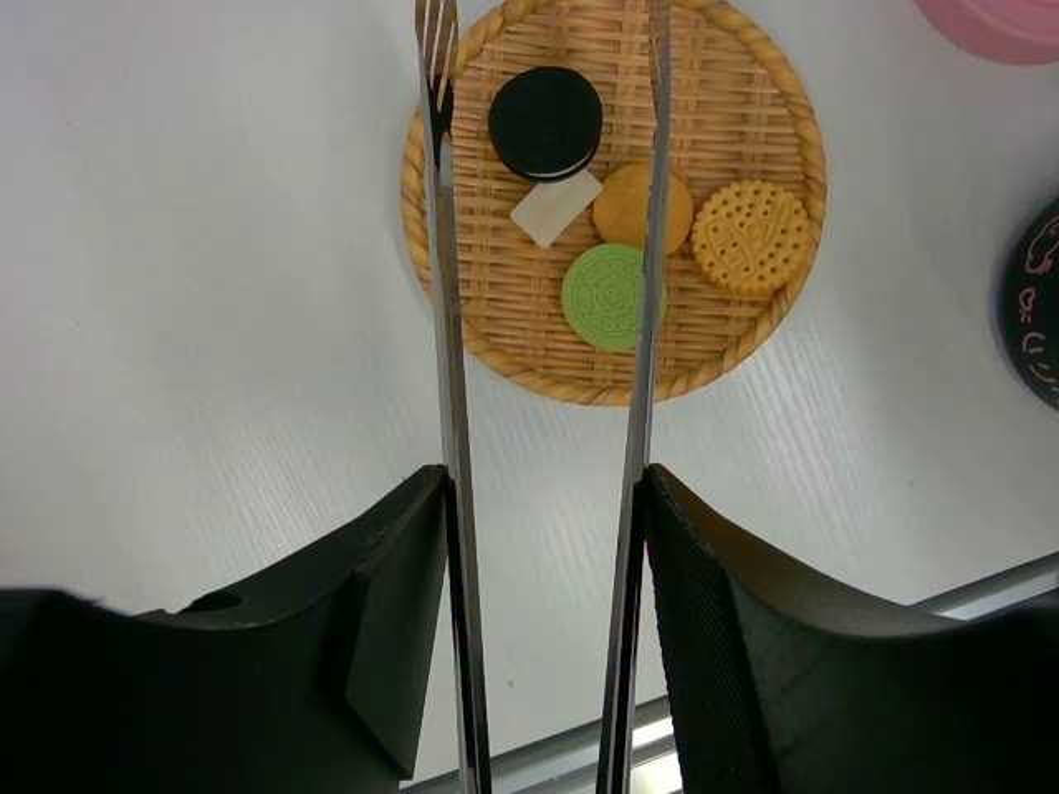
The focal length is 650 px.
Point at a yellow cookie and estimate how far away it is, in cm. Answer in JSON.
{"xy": [752, 239], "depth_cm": 26.6}
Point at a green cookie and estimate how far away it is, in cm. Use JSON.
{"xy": [604, 280], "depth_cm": 27.2}
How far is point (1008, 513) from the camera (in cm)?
30.7
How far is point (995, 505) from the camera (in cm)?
30.6
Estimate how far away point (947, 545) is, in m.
0.308
